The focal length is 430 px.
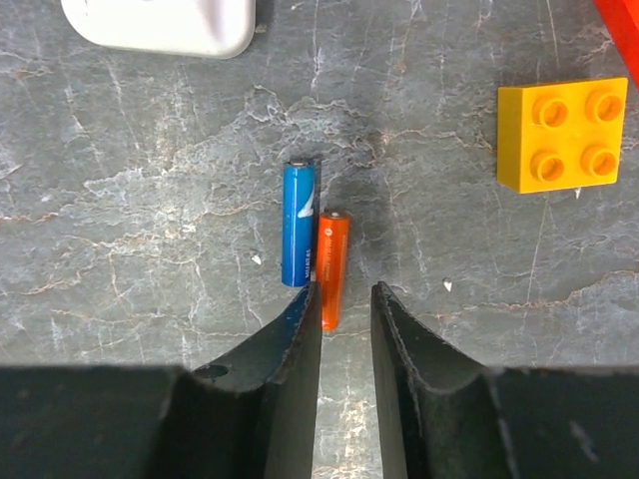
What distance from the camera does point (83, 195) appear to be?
0.150 m

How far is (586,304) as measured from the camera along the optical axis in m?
0.164

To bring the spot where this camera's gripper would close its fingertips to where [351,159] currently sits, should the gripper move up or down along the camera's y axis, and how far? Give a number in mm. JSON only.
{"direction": "up", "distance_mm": 44}

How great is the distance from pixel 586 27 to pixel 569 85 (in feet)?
0.095

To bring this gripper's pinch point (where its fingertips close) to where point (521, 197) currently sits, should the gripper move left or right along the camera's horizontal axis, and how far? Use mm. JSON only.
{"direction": "right", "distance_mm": 63}

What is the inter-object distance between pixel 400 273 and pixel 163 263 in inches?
3.39

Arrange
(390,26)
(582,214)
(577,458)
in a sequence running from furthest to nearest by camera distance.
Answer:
(582,214) > (390,26) > (577,458)

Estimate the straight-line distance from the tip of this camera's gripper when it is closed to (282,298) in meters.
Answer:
0.027

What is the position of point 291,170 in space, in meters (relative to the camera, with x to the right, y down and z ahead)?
(-0.009, -0.022, 0.139)

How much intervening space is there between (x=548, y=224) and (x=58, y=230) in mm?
173

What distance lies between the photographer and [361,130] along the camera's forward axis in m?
0.142

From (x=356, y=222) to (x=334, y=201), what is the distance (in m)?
0.011

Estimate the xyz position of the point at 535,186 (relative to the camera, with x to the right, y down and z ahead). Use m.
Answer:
(0.067, -0.016, 0.128)

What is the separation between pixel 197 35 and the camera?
11.6 centimetres

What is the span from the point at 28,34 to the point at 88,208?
5.4 centimetres

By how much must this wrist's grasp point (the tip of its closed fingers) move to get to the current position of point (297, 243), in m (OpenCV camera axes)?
(-0.017, -0.016, -0.003)

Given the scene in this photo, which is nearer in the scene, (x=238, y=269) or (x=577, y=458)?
(x=577, y=458)

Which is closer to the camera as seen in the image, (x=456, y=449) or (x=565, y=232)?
(x=456, y=449)

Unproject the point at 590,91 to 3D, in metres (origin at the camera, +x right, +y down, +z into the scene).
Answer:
(0.078, -0.043, 0.119)

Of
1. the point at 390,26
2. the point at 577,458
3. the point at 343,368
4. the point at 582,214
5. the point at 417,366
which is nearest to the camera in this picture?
the point at 577,458

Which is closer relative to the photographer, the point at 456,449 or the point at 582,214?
the point at 456,449

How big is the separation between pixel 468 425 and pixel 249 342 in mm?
64

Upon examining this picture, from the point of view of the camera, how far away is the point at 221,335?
168mm

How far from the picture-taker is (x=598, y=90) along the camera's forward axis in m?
0.118

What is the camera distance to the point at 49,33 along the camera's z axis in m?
0.133

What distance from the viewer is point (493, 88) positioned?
13.7cm

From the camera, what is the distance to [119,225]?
15.3cm
